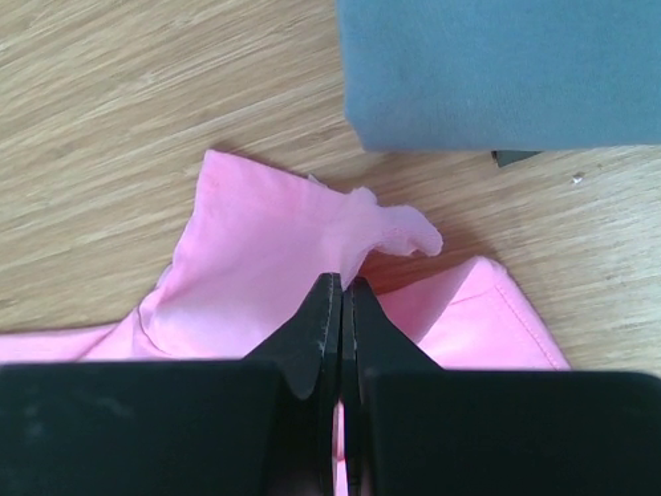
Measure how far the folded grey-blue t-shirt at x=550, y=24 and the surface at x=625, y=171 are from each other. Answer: ~3.1in
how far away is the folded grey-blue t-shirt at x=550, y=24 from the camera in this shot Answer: ~6.6in
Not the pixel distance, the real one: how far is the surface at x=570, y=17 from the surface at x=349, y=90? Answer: ~3.1in
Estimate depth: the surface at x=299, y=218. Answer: ~9.9in
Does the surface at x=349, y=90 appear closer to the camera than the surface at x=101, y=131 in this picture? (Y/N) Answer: Y
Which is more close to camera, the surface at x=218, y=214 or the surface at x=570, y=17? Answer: The surface at x=570, y=17
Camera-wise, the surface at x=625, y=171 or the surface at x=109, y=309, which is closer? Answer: The surface at x=625, y=171
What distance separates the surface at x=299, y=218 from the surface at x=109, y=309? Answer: ~5.5in
